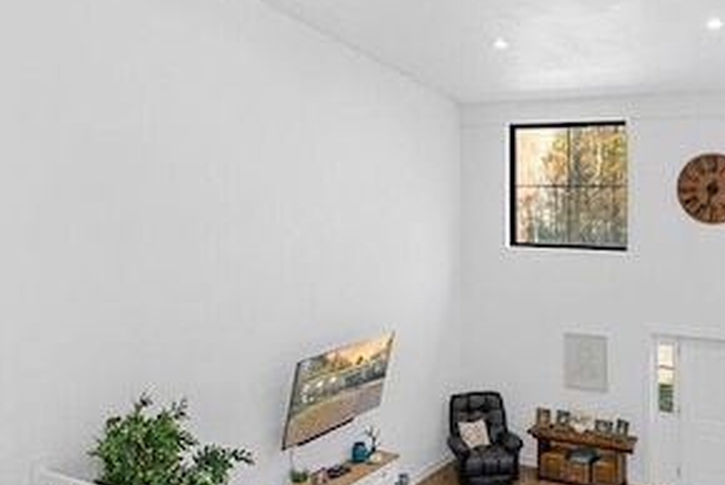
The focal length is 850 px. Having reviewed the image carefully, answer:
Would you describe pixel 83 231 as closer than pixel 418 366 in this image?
Yes

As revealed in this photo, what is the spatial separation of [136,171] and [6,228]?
1047 mm

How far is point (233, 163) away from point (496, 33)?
8.07ft

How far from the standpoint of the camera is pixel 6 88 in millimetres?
5367

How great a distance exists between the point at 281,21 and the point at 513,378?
5000 mm

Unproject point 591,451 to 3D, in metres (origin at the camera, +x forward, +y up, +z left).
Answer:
(9.32, -2.39, -2.63)

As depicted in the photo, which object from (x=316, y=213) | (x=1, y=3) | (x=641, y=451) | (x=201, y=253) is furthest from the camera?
(x=641, y=451)

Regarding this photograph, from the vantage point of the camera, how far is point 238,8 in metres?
6.98

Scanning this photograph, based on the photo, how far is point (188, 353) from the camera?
6466 millimetres

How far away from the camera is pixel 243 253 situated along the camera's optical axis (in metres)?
6.99

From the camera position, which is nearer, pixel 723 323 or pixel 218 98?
pixel 218 98

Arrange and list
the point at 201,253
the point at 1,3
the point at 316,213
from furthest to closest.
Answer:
the point at 316,213 > the point at 201,253 > the point at 1,3

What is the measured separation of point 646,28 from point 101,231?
437 cm

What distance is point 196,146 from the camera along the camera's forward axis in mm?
6592

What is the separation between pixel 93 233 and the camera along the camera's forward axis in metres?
5.84

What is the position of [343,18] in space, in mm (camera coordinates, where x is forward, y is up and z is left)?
(7380, 1829, 122)

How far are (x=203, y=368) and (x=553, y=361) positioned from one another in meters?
4.72

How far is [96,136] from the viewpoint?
5.88m

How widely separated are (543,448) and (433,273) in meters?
2.46

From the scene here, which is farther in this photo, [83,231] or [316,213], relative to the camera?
[316,213]

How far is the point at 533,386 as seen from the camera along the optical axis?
32.5 feet

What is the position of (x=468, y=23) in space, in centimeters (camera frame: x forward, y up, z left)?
(715, 177, -90)

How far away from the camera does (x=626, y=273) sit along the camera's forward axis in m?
9.31
